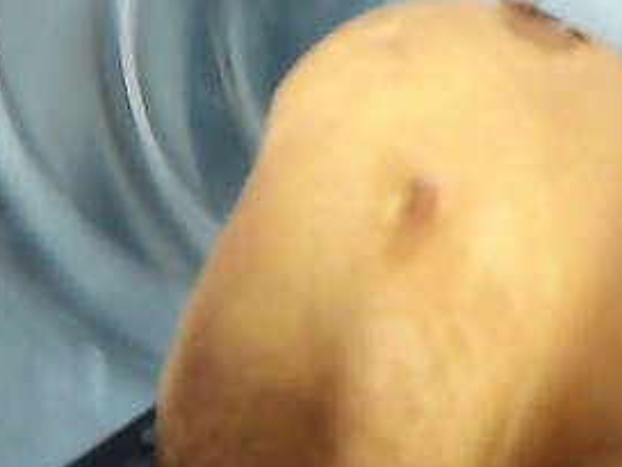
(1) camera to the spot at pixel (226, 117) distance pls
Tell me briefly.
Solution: Approximately 30.7 cm.
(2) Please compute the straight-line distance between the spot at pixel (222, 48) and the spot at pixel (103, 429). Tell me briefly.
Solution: It comes to 13.9 cm.
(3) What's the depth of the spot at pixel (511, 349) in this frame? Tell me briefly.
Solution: It's about 8.2 cm away.
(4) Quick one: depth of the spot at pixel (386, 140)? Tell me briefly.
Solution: Looks like 8.8 cm.
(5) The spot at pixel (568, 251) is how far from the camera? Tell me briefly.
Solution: 8.3 cm from the camera.
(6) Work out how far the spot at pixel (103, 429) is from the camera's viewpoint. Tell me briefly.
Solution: Approximately 36.1 cm.
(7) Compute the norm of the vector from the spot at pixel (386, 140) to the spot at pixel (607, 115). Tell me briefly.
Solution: Best guess: 2.0 cm.
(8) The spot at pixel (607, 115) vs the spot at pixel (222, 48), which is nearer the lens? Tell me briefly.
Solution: The spot at pixel (607, 115), it seems.
